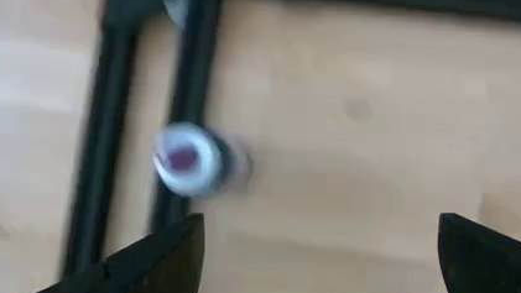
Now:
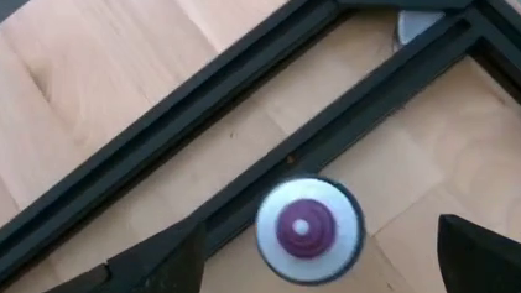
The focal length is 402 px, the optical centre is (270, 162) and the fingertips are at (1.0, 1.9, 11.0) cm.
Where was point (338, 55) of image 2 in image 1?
[153, 57]
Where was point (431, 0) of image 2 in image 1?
out of view
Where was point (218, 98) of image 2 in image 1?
[107, 135]
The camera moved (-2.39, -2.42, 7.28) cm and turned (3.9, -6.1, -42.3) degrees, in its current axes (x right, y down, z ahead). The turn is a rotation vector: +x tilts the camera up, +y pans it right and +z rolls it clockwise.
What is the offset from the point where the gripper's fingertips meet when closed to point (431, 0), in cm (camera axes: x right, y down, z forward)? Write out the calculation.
Match in image 1: out of view, so can't triangulate
Estimated depth ≈ 18.5 cm
Right of the camera = (x − centre x) × depth / focal length = (431 − 270) × 18.5 / 402 = 7.4 cm
Down from the camera = (y − centre y) × depth / focal length = (0 − 162) × 18.5 / 402 = -7.5 cm
Offset = (right, down, depth) − fingertips = (7.4, -7.5, 18.5) − (1.0, 1.9, 11.0) = (6.4, -9.4, 7.5) cm
Between the fingers? no
